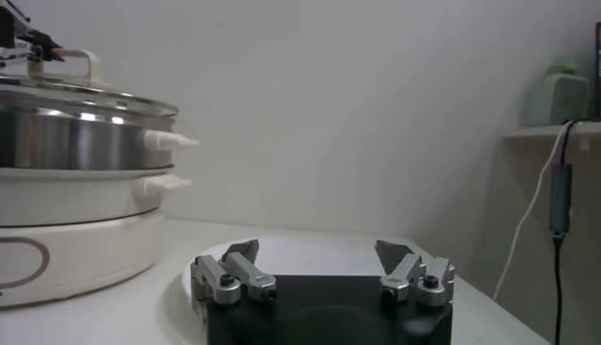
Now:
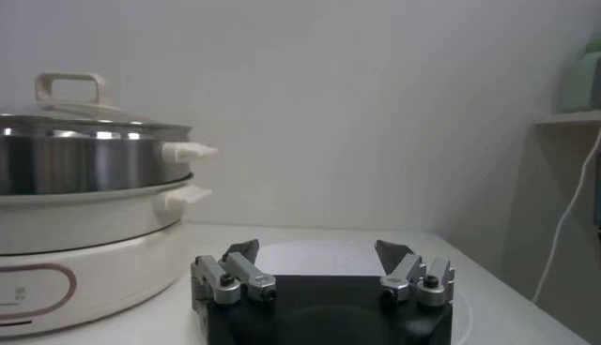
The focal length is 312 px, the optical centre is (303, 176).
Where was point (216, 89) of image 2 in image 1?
[202, 87]
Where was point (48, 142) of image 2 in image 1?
[31, 117]
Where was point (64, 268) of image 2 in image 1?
[38, 243]
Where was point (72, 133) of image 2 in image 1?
[57, 112]
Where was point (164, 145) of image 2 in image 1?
[147, 132]
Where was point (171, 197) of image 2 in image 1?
[150, 182]
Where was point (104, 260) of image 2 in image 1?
[80, 238]
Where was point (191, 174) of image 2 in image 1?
[172, 165]
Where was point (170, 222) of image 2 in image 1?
[148, 208]
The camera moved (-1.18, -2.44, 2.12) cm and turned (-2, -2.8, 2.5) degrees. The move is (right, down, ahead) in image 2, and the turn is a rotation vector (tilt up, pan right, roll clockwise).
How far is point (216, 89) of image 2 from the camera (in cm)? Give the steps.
Match in image 1: (202, 87)
Lens distortion: small
Corrected for the turn = (202, 87) rotated by (2, 2.8, -2.5) degrees = (214, 81)
Shift in y = 81 − 89 = -8 px, too small to triangulate
Depth ≈ 70.1 cm
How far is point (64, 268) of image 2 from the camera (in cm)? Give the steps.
Match in image 1: (38, 243)
Lens distortion: small
Corrected for the turn = (38, 243) rotated by (2, 2.8, -2.5) degrees = (68, 240)
Shift in y = 240 − 268 = -28 px
Pixels from centre = 240 − 176 = 64 px
Depth = (focal length × move down − pixels from centre × move ahead) ÷ shift = (312 × (-2.44) − 64 × 2.12) ÷ (-28) = (-761.28 − 135.68) ÷ (-28) = -896.96 ÷ (-28) = 32.0 cm
